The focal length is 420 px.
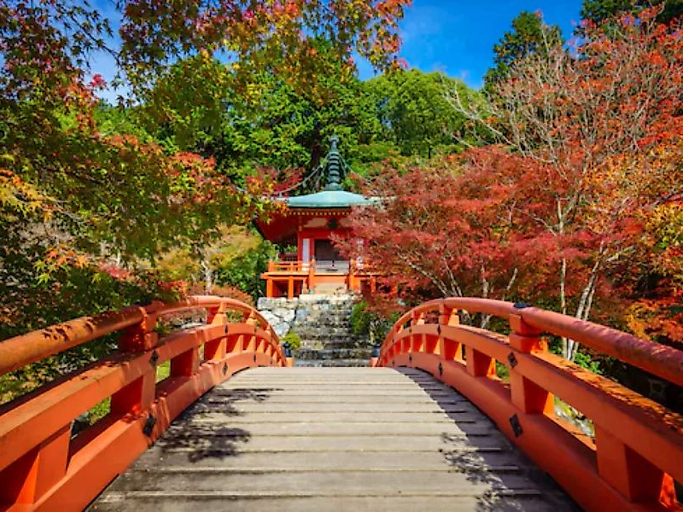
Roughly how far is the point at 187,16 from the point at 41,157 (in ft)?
3.85

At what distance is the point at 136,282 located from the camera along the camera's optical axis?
8.46 ft

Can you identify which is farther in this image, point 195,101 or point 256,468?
point 195,101

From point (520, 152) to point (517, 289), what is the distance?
2654mm

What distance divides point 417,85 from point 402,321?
2633cm

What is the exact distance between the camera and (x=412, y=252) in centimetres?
826

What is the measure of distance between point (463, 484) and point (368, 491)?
0.48 metres

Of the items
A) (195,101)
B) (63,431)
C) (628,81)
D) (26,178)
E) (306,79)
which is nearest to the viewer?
(63,431)

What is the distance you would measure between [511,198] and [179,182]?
647 centimetres

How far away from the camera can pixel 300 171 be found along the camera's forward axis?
1056 inches

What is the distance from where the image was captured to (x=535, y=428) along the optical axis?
2.31 m

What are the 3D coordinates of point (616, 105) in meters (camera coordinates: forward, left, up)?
(7.41, -4.89, 2.68)

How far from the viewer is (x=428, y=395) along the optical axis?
3682mm

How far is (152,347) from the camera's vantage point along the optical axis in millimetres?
2596

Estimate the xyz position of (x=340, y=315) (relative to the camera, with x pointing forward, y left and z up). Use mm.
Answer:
(13633, 41, -1947)

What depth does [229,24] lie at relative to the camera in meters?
2.65

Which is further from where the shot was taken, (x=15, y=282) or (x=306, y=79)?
(x=306, y=79)

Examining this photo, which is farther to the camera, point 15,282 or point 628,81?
point 628,81

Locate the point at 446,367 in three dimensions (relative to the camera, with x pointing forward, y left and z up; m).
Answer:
(4.13, -1.05, -1.11)

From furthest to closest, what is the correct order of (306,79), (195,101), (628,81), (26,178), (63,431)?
(628,81) → (306,79) → (195,101) → (26,178) → (63,431)

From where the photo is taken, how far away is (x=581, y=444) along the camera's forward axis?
2035 mm

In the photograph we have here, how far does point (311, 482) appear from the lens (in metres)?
2.01

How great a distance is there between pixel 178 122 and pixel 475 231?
604cm
